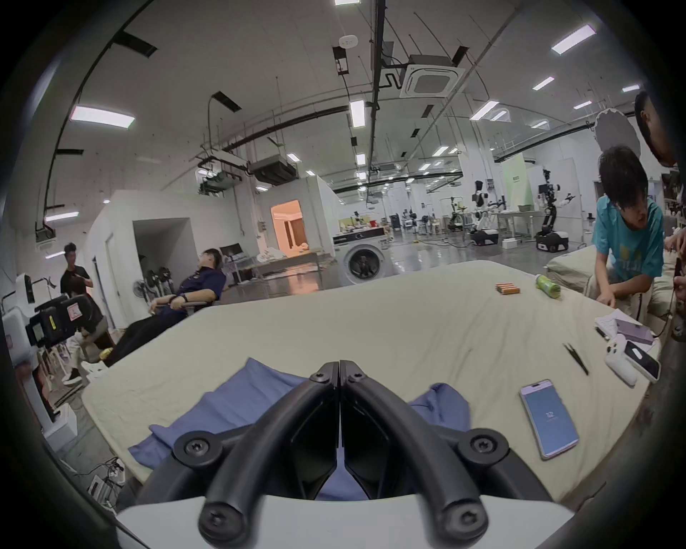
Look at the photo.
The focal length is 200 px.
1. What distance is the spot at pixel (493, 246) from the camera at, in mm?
Roughly 3840 mm.
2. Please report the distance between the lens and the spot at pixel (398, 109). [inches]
The spot at pixel (398, 109) sits about 231.9 in away.
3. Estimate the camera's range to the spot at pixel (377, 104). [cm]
Its depth is about 354.1 cm.
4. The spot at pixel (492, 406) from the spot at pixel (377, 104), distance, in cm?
Around 532.7 cm, point to point.
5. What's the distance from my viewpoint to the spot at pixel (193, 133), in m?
The spot at pixel (193, 133) sits about 4.347 m away.
